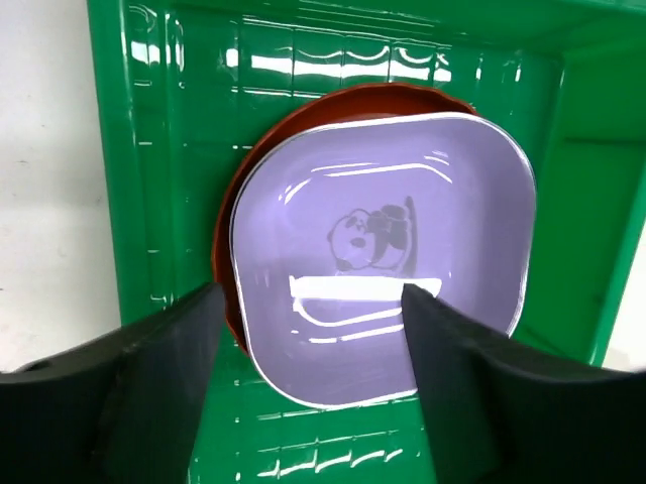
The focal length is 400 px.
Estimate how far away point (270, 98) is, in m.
0.186
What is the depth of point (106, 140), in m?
0.126
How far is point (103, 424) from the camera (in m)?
0.070
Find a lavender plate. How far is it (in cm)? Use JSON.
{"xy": [359, 209], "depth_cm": 19.6}
